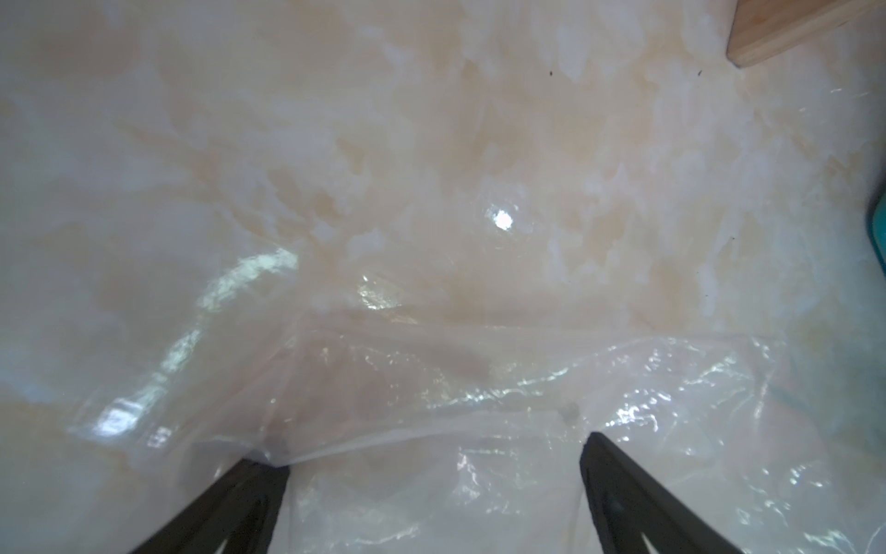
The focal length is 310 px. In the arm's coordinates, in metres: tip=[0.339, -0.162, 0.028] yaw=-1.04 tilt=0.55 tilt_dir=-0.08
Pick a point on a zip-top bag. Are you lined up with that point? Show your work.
Zip-top bag: pixel (432, 398)
Going straight down, the gripper lands at: (421, 419)
Offset right in the picture ≈ 0.005 m
Offset up in the picture ≈ 0.006 m
Picture right, in the arm's axes = (cos(yaw), sin(yaw)) = (cos(-1.04), sin(-1.04)) = (0.506, -0.862)
Picture up, in the arm's axes = (-sin(yaw), cos(yaw)) = (0.862, 0.506)
Move = offset right × picture right + offset up × picture up = 0.005 × (0.506, -0.862) + 0.006 × (0.862, 0.506) = (0.008, -0.001) m
Goal = tip + move = (0.339, -0.162) + (0.008, -0.001) = (0.347, -0.163) m
Length of the move = √(0.008² + (-0.001)²) = 0.008 m
Lined up (within 0.02 m)? 0.008 < 0.02, so yes
